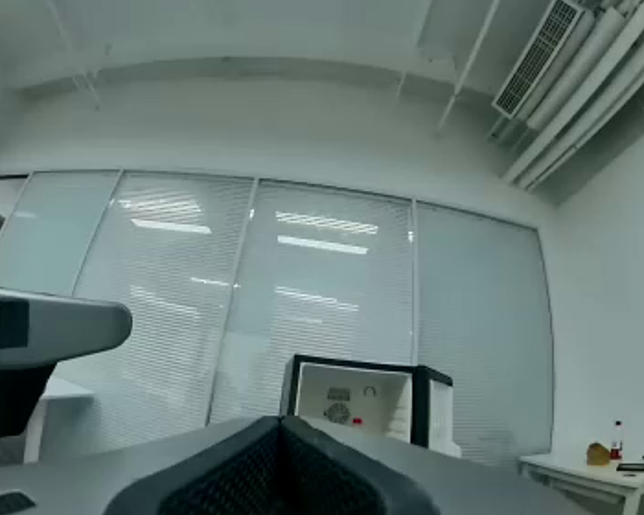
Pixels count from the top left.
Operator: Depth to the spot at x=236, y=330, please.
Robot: It's 145.4 centimetres away.
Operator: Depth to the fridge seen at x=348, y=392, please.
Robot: It's 99.9 centimetres away.
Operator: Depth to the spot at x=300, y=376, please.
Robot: It's 80.4 centimetres away.
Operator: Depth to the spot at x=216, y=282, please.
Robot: It's 154.0 centimetres away.
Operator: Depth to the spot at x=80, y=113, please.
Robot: It's 202.0 centimetres away.
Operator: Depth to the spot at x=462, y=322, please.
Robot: It's 162.0 centimetres away.
